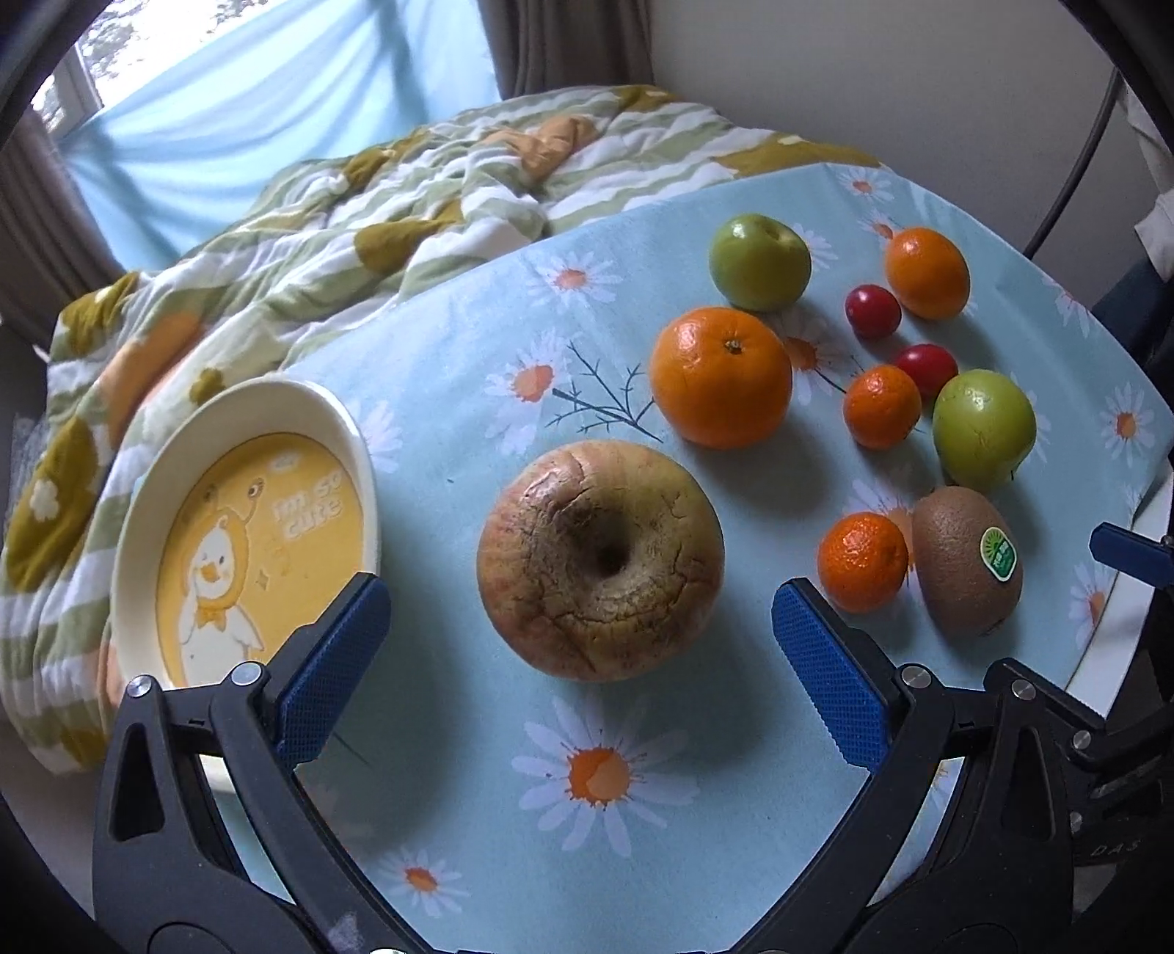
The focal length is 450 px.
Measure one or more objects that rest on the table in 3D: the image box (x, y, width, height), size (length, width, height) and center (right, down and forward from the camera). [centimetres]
- large orange: [649, 307, 143, 142]; [5.3, 4.5, 4.4]; [5.2, -3.3, 17.1] cm
- large orange: [842, 365, 80, 85]; [3.4, 2.8, 3.3]; [12.6, -2.4, 16.5] cm

